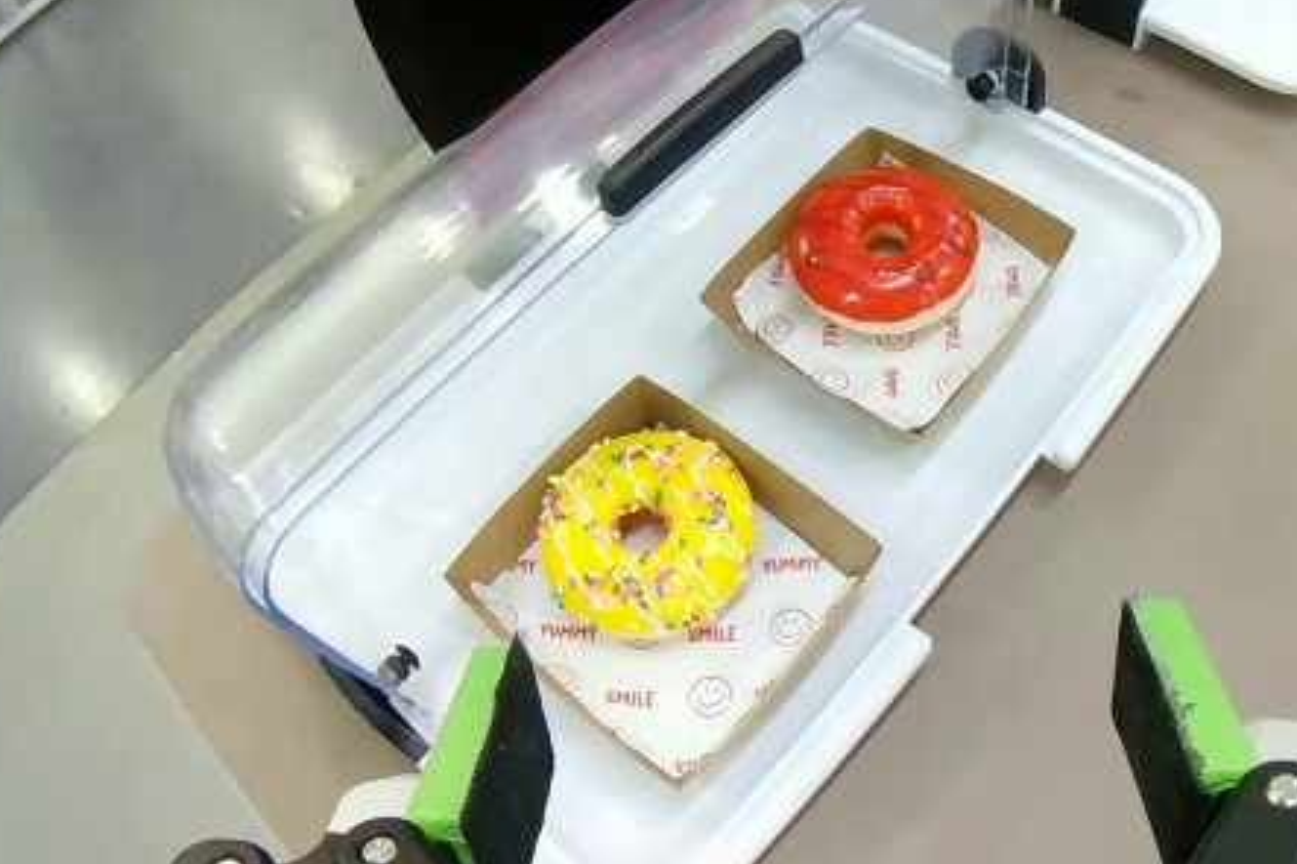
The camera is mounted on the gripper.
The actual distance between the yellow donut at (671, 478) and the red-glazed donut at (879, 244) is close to 6 in.
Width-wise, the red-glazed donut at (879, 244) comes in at 4 in.
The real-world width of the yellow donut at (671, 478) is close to 4 in.
